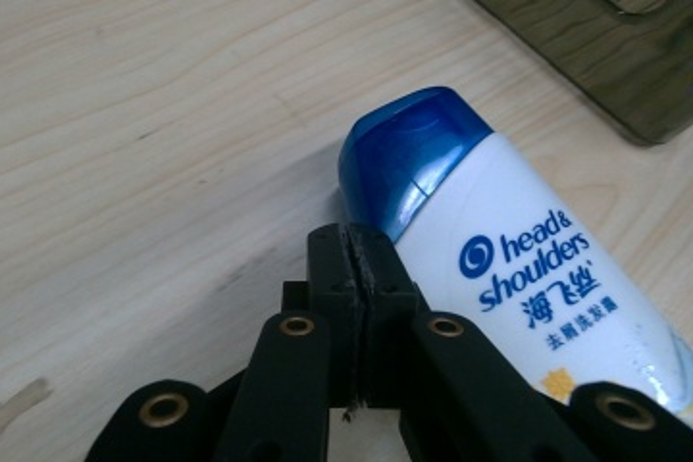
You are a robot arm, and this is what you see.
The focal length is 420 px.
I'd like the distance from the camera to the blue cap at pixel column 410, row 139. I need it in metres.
0.115 metres
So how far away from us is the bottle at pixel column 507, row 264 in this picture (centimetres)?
10.7 centimetres
